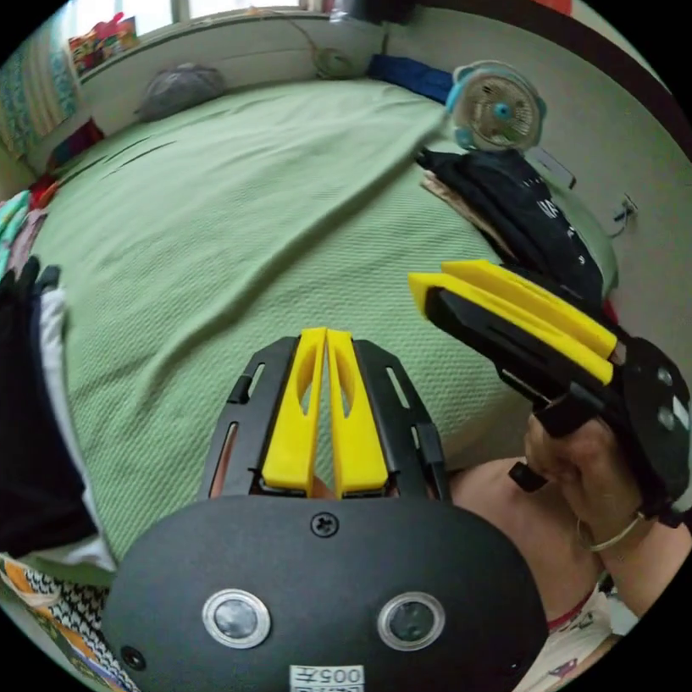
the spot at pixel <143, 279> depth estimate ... 10 inches
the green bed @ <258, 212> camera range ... 13 inches
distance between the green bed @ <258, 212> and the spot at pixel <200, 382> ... 11 inches
